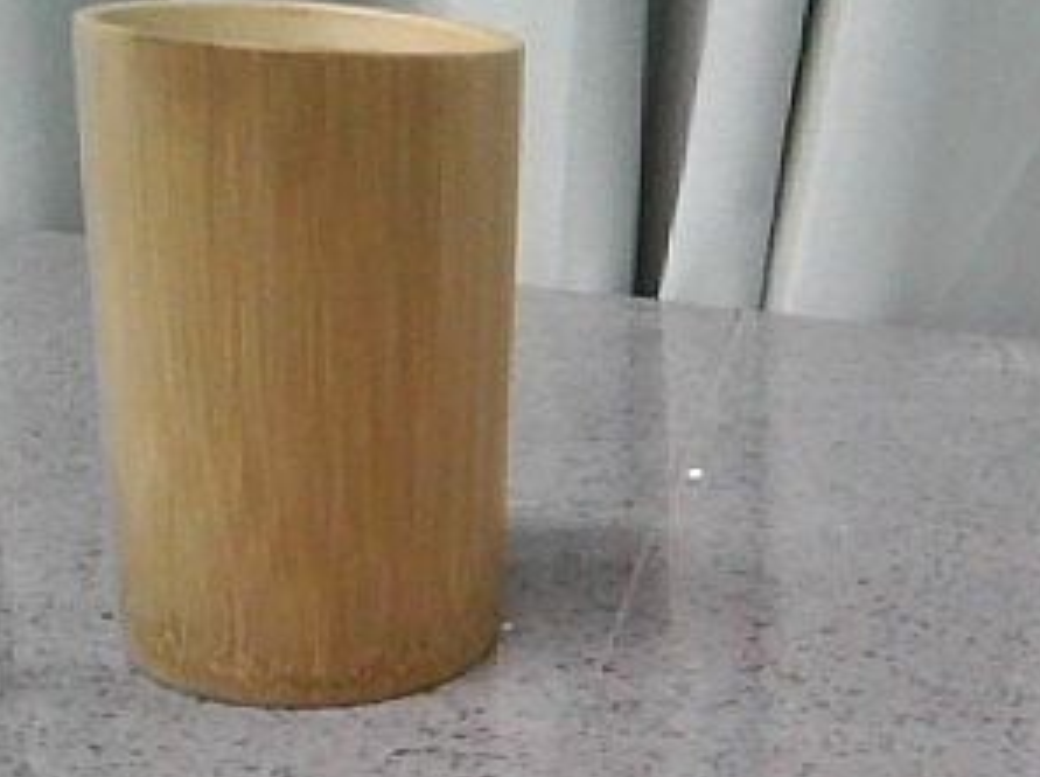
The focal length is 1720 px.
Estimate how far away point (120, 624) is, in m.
0.36
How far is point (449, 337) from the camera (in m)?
0.33
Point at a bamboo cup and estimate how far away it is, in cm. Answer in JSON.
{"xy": [309, 355], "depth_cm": 31.6}
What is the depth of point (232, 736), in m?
0.33
